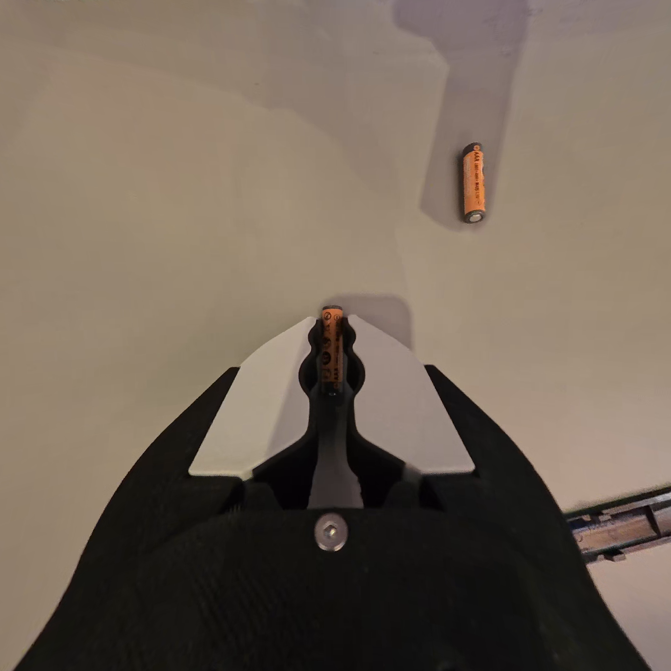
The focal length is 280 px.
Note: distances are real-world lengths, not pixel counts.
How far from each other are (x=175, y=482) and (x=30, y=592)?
146 millimetres

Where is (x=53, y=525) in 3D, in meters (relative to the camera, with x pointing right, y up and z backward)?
(-0.131, -0.088, -0.131)

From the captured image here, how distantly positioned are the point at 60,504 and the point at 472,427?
0.184m

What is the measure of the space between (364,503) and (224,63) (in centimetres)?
26.5

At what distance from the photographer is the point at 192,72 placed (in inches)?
6.83

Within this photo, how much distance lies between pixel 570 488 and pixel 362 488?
0.100m

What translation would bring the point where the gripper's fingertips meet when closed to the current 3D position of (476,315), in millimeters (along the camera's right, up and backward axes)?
(76, 4, -4)

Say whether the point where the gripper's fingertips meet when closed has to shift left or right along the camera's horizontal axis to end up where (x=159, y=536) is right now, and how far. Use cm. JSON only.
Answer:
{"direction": "left", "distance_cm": 3.2}

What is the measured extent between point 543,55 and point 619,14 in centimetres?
6.2

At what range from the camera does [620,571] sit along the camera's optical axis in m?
0.129

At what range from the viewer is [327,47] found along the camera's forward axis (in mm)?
177

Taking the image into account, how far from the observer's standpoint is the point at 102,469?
0.444ft

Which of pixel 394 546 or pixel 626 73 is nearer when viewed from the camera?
pixel 394 546

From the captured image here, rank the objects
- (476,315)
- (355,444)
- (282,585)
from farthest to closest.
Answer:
(476,315), (355,444), (282,585)

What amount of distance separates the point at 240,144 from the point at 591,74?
0.722 feet

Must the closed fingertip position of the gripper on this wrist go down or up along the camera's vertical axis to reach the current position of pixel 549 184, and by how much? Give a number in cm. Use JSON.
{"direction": "up", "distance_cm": 8.0}

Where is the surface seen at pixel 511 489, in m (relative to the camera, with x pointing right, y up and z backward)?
(0.038, -0.033, -0.060)

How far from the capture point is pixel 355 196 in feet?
0.527

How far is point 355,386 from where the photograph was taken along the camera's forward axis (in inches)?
4.16

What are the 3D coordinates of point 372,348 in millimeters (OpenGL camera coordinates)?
(14, -5, -104)

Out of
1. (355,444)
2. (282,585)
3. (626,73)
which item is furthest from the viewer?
(626,73)

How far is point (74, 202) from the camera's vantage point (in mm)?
158

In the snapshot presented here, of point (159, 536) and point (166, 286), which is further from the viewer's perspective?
point (166, 286)

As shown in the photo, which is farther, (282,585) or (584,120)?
(584,120)

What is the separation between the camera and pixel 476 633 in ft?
0.130

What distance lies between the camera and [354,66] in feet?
0.574

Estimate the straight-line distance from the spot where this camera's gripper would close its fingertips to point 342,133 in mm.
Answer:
116
